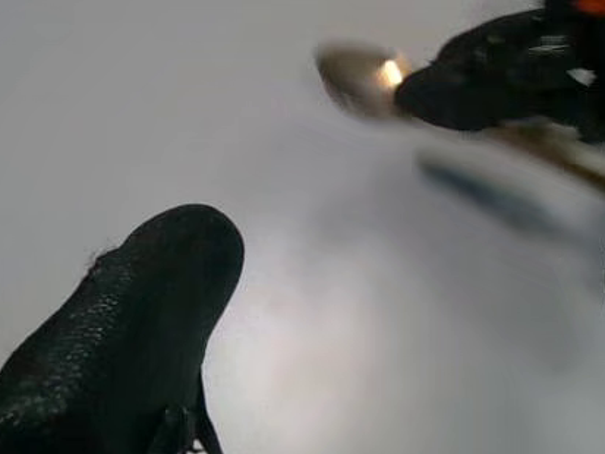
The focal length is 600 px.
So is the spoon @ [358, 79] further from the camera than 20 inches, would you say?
nope

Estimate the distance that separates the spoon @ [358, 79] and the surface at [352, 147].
1.2 inches

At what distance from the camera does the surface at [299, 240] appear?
9.6 inches

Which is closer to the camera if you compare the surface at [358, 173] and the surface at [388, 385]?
the surface at [388, 385]

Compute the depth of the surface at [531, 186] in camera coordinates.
9.2 inches

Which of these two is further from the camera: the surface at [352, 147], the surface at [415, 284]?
the surface at [352, 147]

